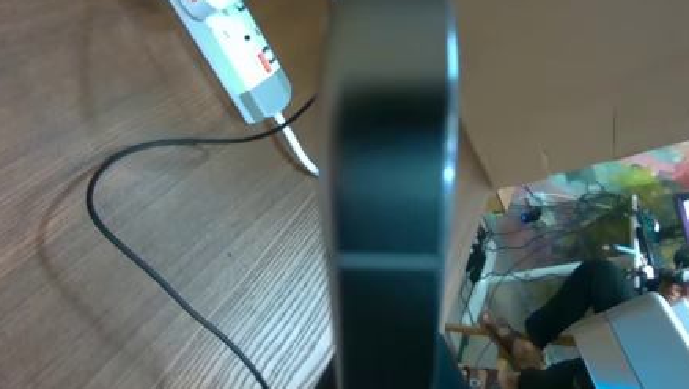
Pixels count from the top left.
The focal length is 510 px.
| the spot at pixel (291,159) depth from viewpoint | 52.0 cm |
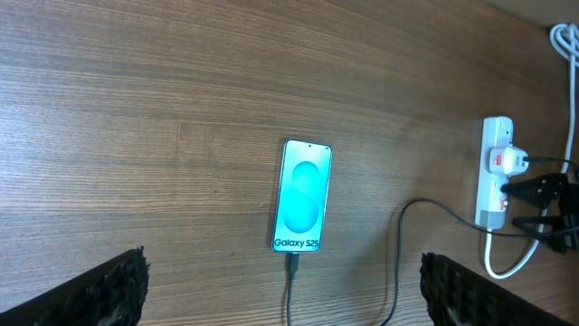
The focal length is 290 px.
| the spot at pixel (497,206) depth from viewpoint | 53.3 cm |
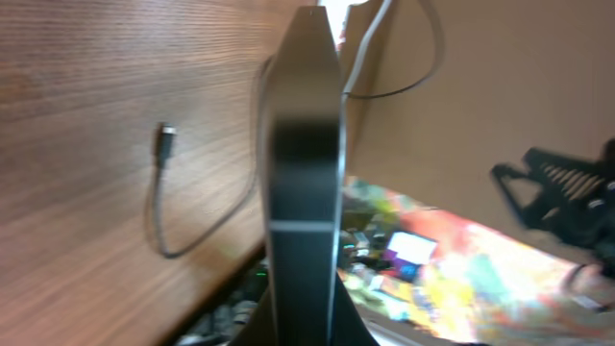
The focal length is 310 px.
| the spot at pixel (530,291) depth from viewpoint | 223.9 cm |
